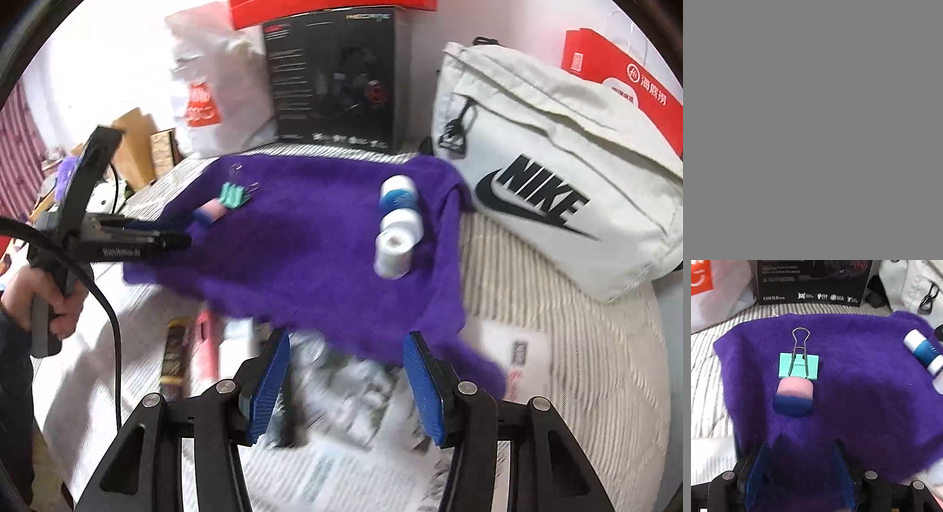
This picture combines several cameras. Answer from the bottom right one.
Does the purple towel @ 870,402 sit beyond the 10 cm mark from the camera? Write 1 for yes and 0 for no. 1
Depth reading at the point at 778,485? 11.6 cm
Could you estimate how far the point at 781,332 is from the camera? 19.6 cm
How much further away from here is the point at 872,318 than the point at 842,417? 7.2 cm
Camera-to-point at 898,476 range? 13.1 cm
Do you think the point at 773,508 or the point at 899,286 is closer to the camera? The point at 773,508
For the log: distance between the purple towel @ 870,402 and the point at 781,332? 13.4 cm
